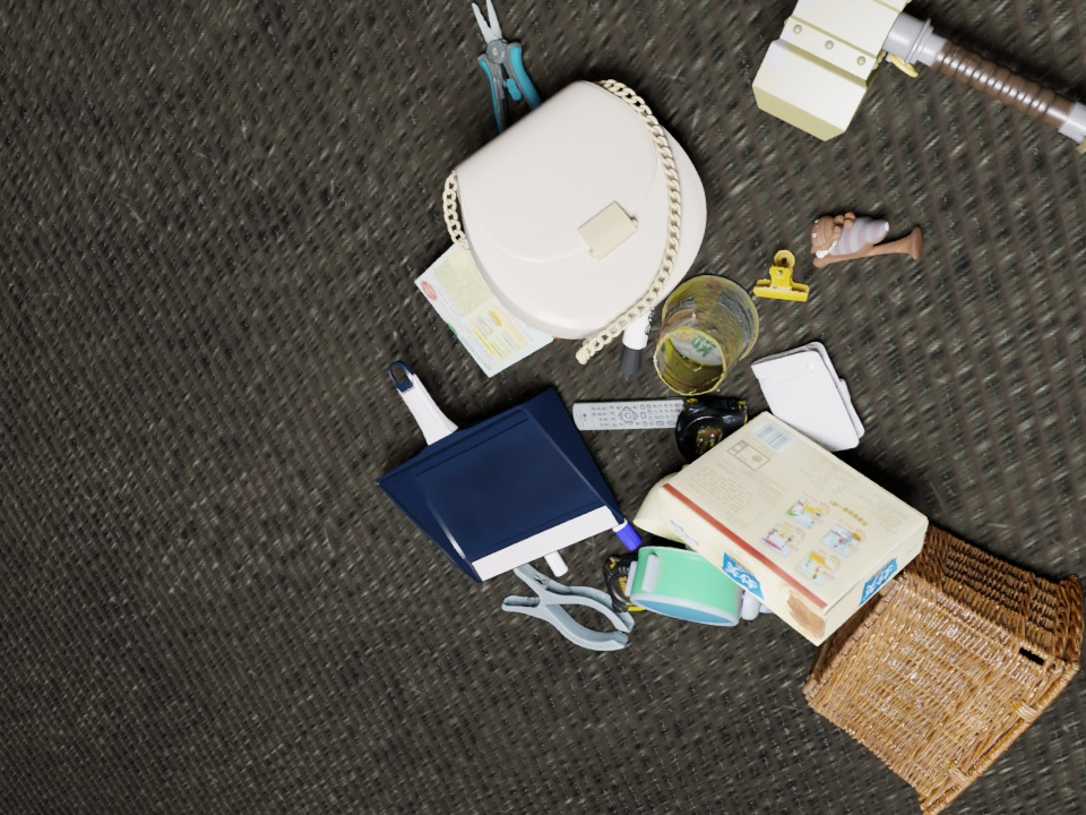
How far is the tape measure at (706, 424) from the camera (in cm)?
107.7
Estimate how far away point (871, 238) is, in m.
0.93
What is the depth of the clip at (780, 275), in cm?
100.2
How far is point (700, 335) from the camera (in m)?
0.95
